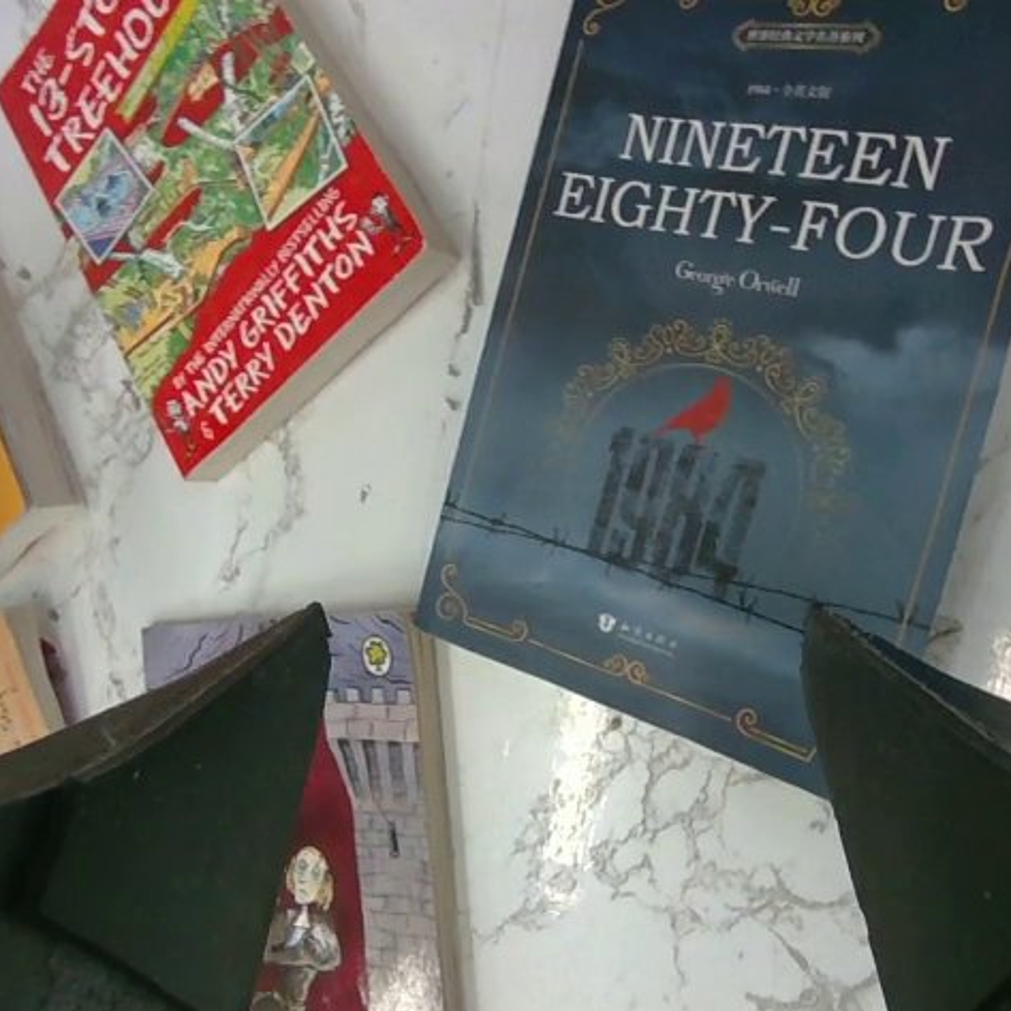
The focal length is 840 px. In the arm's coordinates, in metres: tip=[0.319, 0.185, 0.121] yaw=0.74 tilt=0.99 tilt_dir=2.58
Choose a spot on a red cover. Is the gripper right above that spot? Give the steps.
Red cover: at (313, 971)
Where the gripper would land: (682, 610)
Gap right in the image ≈ -0.137 m
Gap up in the image ≈ -0.127 m
Image right, in the arm's axes = (cos(yaw), sin(yaw)) = (cos(0.74), sin(0.74)) = (0.738, 0.674)
Image up, in the arm's axes = (-sin(yaw), cos(yaw)) = (-0.674, 0.738)
Move = gap right × image right + gap up × image up = -0.137 × (0.738, 0.674) + (-0.127) × (-0.674, 0.738) = (-0.016, -0.186) m
New position = tip + move = (0.319, 0.185) + (-0.016, -0.186) = (0.303, -0.001) m
Length of the move = √((-0.016)² + (-0.186)²) = 0.187 m
Lined up (within 0.02 m)? 0.187 ≥ 0.02, so no
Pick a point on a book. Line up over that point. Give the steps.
Book: at (251, 229)
Where the gripper would land: (682, 610)
Gap right in the image ≈ -0.151 m
Gap up in the image ≈ 0.130 m
Image right, in the arm's axes = (cos(yaw), sin(yaw)) = (cos(0.74), sin(0.74)) = (0.738, 0.674)
Image up, in the arm's axes = (-sin(yaw), cos(yaw)) = (-0.674, 0.738)
Move = gap right × image right + gap up × image up = -0.151 × (0.738, 0.674) + 0.130 × (-0.674, 0.738) = (-0.199, -0.006) m
New position = tip + move = (0.319, 0.185) + (-0.199, -0.006) = (0.120, 0.179) m
Length of the move = √((-0.199)² + (-0.006)²) = 0.199 m
Lined up before the move (within 0.02 m)? 0.199 ≥ 0.02, so no
